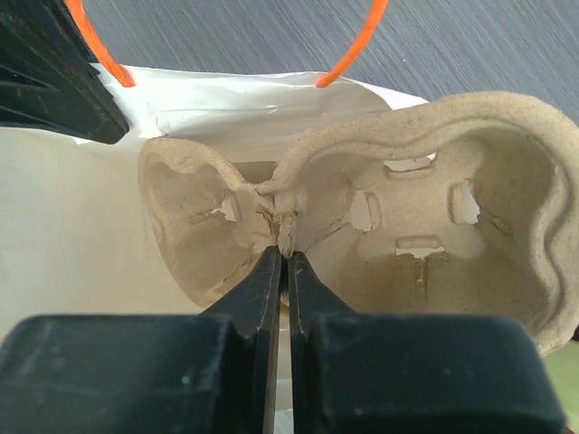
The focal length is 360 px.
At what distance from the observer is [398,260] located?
6.80 inches

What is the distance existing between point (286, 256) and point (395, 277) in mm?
66

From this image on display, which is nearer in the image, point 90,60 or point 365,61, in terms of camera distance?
point 90,60

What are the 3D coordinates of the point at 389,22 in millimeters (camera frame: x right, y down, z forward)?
(116, -229, 414)

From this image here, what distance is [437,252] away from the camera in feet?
0.555

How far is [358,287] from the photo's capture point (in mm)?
172

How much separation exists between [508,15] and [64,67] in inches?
19.31

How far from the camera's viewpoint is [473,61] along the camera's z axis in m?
0.416

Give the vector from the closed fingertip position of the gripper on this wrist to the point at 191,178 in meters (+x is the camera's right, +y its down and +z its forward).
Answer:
(-0.047, -0.037, 0.028)

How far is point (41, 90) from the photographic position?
4.68 inches

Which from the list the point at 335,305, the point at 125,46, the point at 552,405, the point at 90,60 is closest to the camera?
the point at 552,405

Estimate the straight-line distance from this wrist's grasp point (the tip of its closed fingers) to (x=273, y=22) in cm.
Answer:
35.8

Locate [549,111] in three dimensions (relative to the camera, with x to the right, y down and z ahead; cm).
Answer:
(7.7, -3.1, 10.5)

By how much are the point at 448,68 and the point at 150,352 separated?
47.1 cm

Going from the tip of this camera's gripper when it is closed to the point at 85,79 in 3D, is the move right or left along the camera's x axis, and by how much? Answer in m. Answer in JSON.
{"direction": "left", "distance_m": 0.067}

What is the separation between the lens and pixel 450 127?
11.5 cm

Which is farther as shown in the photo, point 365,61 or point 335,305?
point 365,61

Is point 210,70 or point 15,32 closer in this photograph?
point 15,32

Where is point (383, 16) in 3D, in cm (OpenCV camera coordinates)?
(10.8, -23.5, 41.3)

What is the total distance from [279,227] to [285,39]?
34.0cm

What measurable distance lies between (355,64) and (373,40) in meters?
0.037

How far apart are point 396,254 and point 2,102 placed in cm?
16.9

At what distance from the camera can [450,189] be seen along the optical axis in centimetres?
15.6

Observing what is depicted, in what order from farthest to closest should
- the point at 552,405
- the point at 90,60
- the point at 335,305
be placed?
the point at 90,60, the point at 335,305, the point at 552,405

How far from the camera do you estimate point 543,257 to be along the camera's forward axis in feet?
0.423

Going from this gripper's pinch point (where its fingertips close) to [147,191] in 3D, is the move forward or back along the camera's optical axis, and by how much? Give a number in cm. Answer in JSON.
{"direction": "forward", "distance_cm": 3.1}

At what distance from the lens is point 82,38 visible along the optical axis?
11.7 centimetres
